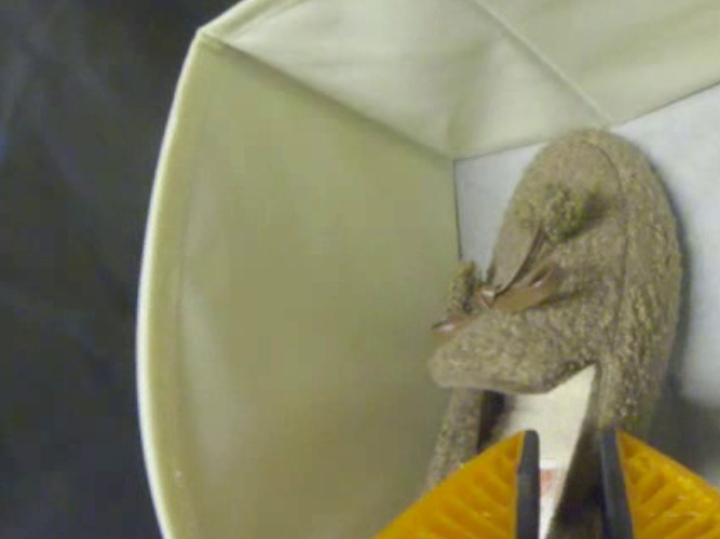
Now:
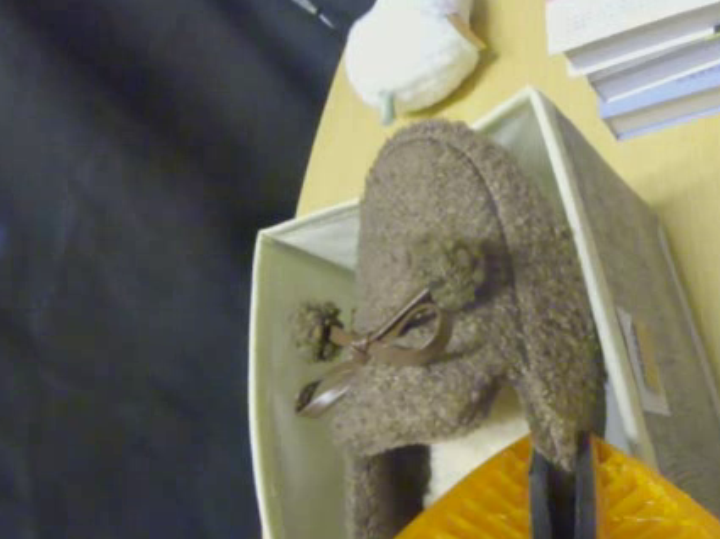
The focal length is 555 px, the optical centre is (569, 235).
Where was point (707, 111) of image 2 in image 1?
out of view
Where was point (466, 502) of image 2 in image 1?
on the gripper
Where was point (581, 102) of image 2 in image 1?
out of view
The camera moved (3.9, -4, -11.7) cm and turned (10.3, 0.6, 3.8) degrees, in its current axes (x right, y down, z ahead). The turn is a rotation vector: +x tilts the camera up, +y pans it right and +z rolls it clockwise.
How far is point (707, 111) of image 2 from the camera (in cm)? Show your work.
Same point in image 1: out of view, so can't triangulate
Depth ≈ 38.1 cm
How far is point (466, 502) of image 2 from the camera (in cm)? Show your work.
Same point in image 1: it moves with the camera, so can't triangulate
Depth ≈ 10.7 cm
